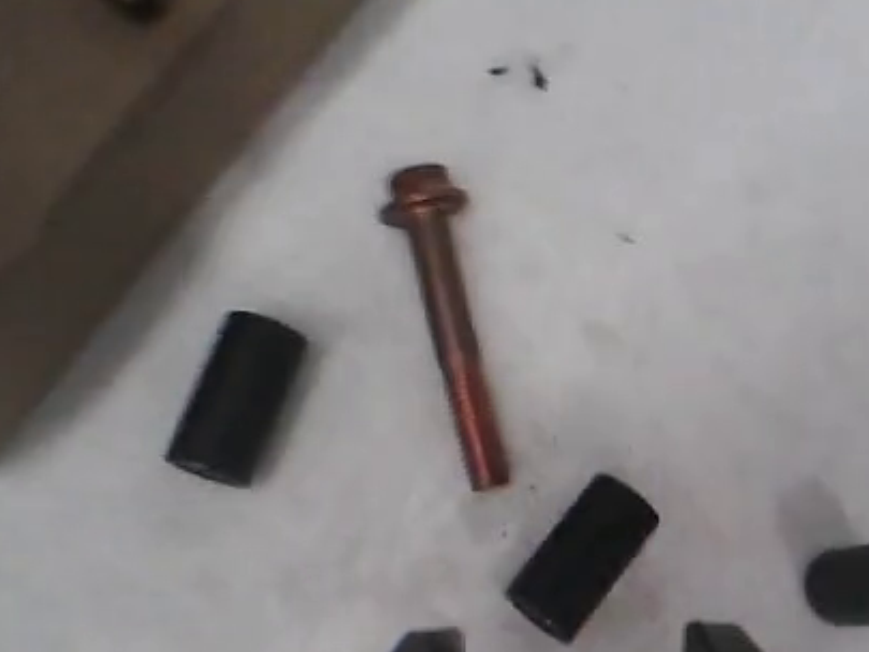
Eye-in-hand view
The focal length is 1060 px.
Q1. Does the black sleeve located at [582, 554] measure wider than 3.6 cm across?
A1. no

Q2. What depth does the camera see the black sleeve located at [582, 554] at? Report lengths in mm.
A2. Maybe 191 mm.

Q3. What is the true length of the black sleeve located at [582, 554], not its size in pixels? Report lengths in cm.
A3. Estimated 3.1 cm.

